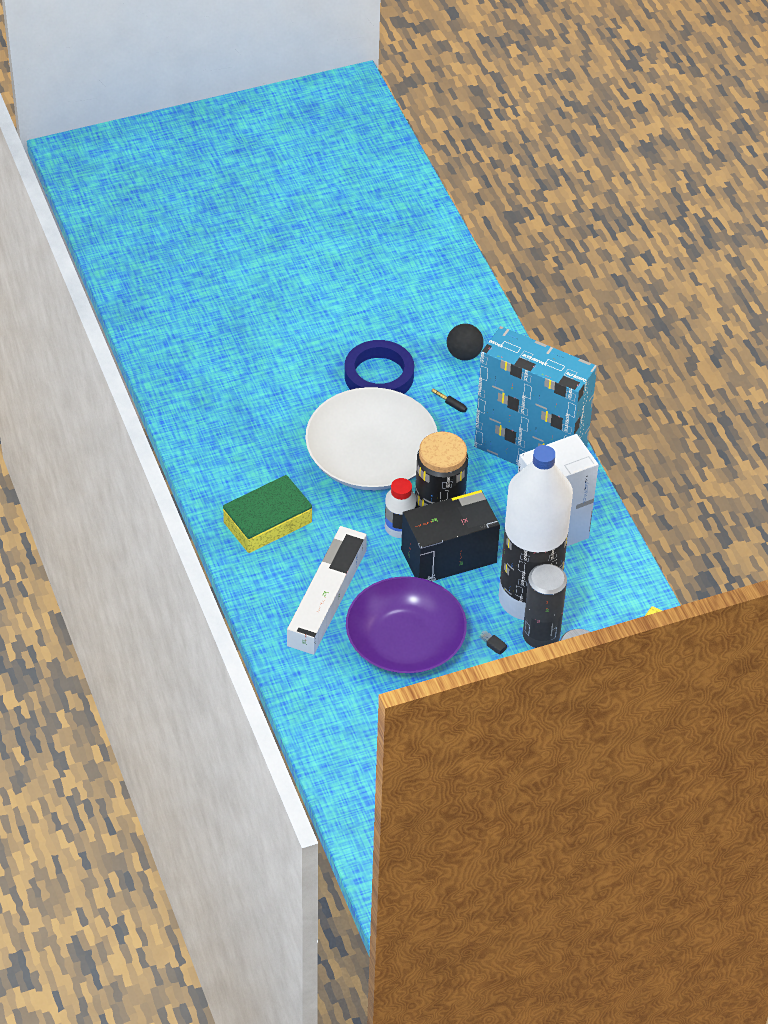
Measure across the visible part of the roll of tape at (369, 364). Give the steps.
Real size ≈ 10.4 cm
Edge pixels: (345, 363), (413, 368)
Apparent size = sqrt((413 - 345)^2 + (368 - 363)^2) = 68 px
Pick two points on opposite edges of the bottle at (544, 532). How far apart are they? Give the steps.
Real size ≈ 8.5 cm
Edge pixels: (505, 529), (567, 535)
Apparent size = sqrt((567 - 505)^2 + (535 - 529)^2) = 62 px
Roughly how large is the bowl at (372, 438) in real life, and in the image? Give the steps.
Real size ≈ 16.5 cm
Edge pixels: (315, 412), (416, 459)
Apparent size = sqrt((416 - 315)^2 + (459 - 412)^2) = 111 px
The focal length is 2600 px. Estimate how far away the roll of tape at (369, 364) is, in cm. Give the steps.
Distance = focal length * real size / apparent size = 2600 * 10.4 / 68 = 397.6 cm
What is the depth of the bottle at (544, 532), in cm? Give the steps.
Distance = focal length * real size / apparent size = 2600 * 8.5 / 62 = 356.5 cm
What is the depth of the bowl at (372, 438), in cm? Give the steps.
Distance = focal length * real size / apparent size = 2600 * 16.5 / 111 = 386.5 cm
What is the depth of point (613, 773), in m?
3.150
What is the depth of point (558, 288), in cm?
520.7
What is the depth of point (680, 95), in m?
5.587
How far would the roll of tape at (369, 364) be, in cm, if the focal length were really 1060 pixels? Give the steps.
Distance = focal length * real size / apparent size = 1060 * 10.4 / 68 = 162.1 cm
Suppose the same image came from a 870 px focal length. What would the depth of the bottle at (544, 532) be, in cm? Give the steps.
Distance = focal length * real size / apparent size = 870 * 8.5 / 62 = 119.3 cm
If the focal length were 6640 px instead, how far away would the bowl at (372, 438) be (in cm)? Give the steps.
Distance = focal length * real size / apparent size = 6640 * 16.5 / 111 = 987.0 cm
